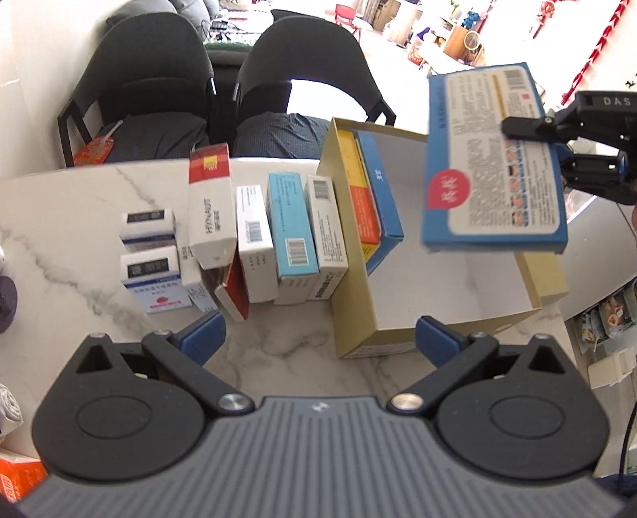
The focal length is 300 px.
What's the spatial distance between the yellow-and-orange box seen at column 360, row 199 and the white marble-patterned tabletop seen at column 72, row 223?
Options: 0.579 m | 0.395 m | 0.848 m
0.395 m

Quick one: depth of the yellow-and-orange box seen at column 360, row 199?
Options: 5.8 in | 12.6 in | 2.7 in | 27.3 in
12.6 in

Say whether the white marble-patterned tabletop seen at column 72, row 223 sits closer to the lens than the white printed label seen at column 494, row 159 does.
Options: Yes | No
No

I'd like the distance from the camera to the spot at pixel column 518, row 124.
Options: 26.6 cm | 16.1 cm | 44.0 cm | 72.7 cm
16.1 cm

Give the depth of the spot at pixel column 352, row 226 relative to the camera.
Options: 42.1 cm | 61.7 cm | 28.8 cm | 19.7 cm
28.8 cm

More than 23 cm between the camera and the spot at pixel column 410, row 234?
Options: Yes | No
Yes

